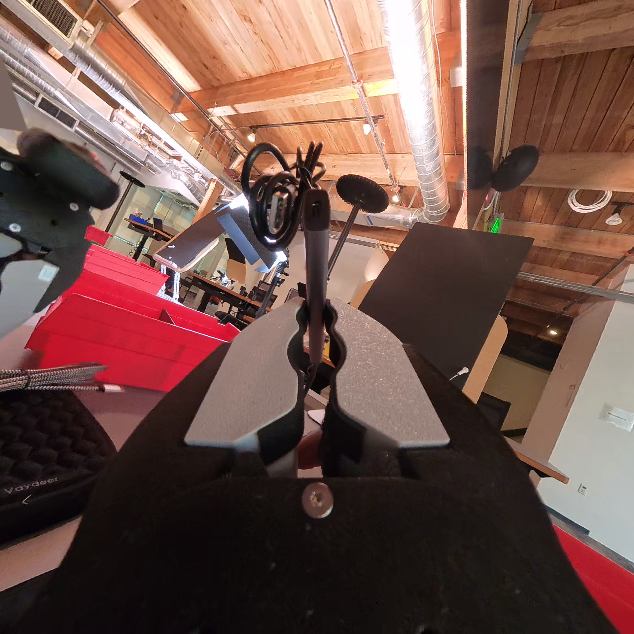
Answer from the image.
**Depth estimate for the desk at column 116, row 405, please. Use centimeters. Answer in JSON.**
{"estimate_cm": 31.6}

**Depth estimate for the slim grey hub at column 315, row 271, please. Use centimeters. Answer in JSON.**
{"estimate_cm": 10.6}

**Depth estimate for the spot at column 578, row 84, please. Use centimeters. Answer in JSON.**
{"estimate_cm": 207.0}

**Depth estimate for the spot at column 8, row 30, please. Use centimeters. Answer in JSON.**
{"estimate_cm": 380.3}

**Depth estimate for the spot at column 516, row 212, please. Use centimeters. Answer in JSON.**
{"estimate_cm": 361.7}

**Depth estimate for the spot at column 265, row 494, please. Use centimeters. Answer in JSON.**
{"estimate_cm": 5.1}

